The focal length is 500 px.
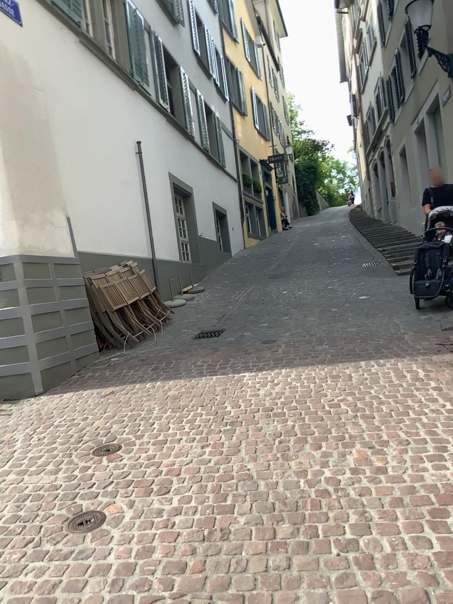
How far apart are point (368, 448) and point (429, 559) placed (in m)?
0.93

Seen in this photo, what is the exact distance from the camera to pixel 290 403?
3.73m

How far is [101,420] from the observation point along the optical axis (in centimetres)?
379

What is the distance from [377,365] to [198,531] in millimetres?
2562

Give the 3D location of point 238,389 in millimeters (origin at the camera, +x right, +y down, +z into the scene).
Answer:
(106, 774, 4145)

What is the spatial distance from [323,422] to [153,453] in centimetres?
113

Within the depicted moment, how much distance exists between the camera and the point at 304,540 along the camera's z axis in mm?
2174

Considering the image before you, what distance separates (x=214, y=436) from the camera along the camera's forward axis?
3.30m

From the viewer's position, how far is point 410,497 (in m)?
2.39

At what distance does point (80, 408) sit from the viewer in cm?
410

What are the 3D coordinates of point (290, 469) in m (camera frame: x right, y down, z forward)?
(0.36, 0.96, 2.77)

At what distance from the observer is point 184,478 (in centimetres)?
280

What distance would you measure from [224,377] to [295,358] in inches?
31.4

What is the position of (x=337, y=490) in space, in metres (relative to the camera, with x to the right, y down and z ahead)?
(0.56, 0.98, 2.52)

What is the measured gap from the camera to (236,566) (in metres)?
2.06

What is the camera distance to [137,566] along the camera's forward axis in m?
2.13
